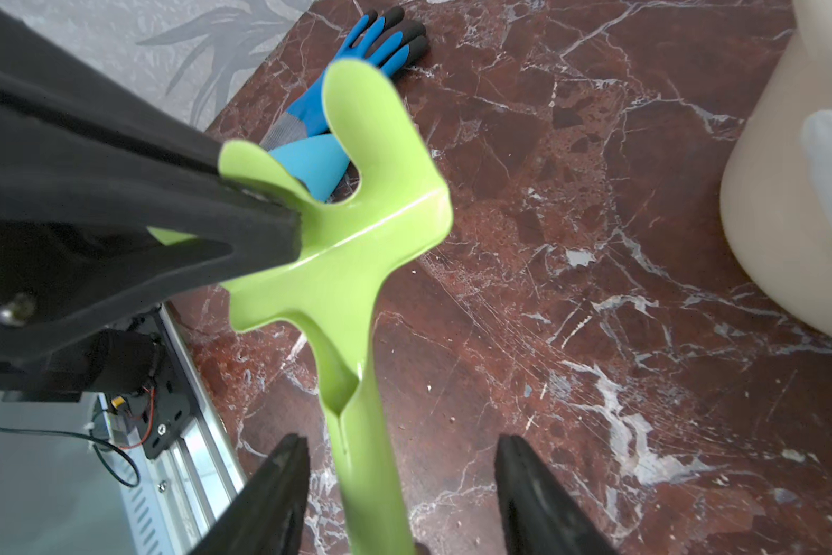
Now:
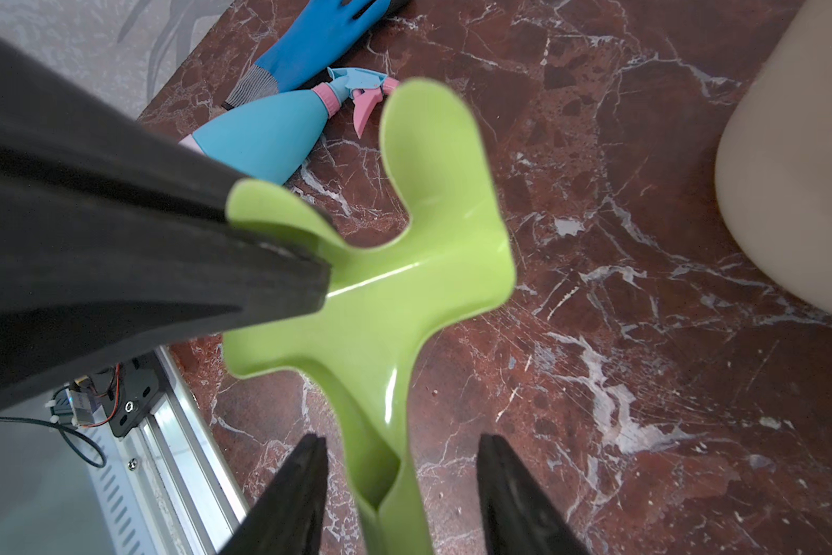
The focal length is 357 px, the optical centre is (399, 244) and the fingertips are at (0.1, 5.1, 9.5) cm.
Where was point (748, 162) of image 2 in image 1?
[749, 194]
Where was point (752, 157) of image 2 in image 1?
[752, 190]
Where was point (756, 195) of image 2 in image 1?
[757, 226]
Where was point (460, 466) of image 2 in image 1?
[478, 495]
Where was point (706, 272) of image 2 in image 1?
[718, 301]
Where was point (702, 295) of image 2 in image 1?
[715, 324]
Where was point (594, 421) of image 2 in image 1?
[611, 451]
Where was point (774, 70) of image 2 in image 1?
[762, 111]
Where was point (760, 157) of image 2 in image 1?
[757, 190]
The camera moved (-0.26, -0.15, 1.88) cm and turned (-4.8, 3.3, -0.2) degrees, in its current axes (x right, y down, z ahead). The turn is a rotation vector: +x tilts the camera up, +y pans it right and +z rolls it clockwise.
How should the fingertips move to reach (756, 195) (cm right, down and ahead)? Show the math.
Same point in image 1: (757, 226)
Lens distortion: small
With the camera's turn undone = (757, 226) rotated by (4.8, -3.3, 0.2) degrees = (720, 199)
Parallax in x = 720 - 756 = -36 px
Pixels from centre = 720 - 399 = 321 px
Depth = (focal length * move right - pixels from centre * move ahead) / parallax = (357 * (-0.26) - 321 * 1.88) / (-36) = (-92.82 - 603.48) / (-36) = -696.3 / (-36) = 19.3 cm
Right of the camera ≈ 19.4 cm
Down from the camera ≈ -2.5 cm
From the fingertips = (right, down, depth) - fingertips = (19.4, -2.5, 19.3) - (0.1, 5.1, 9.5) = (19.3, -7.6, 9.8) cm
Between the fingers? no
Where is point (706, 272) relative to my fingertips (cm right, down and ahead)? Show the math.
Same point in image 1: (718, 301)
Lens distortion: small
With the camera's turn undone = (718, 301) rotated by (4.8, -3.3, 0.2) degrees = (680, 270)
Parallax in x = 680 - 706 = -26 px
Pixels from centre = 680 - 399 = 281 px
Depth = (focal length * move right - pixels from centre * move ahead) / parallax = (357 * (-0.26) - 281 * 1.88) / (-26) = (-92.82 - 528.28) / (-26) = -621.1 / (-26) = 23.9 cm
Right of the camera ≈ 20.6 cm
Down from the camera ≈ 1.7 cm
From the fingertips = (right, down, depth) - fingertips = (20.6, 1.7, 23.9) - (0.1, 5.1, 9.5) = (20.5, -3.4, 14.4) cm
Between the fingers? no
